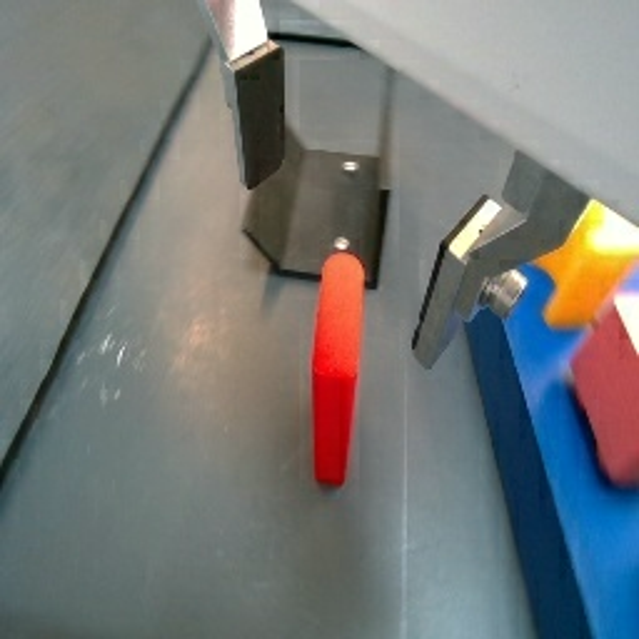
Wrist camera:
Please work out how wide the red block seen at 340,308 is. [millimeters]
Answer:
19
